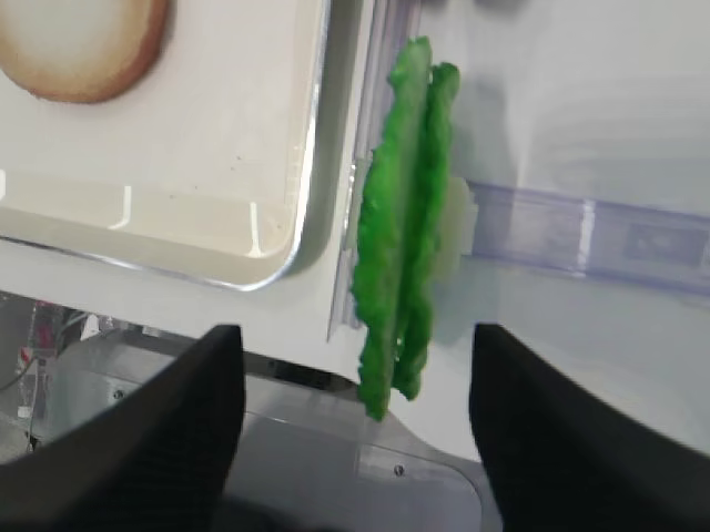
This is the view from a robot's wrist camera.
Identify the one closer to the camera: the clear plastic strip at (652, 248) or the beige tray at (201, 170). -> The clear plastic strip.
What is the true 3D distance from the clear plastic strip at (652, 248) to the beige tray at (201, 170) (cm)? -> 20.9 cm.
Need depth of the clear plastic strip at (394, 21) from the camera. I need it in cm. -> 24.0 cm.
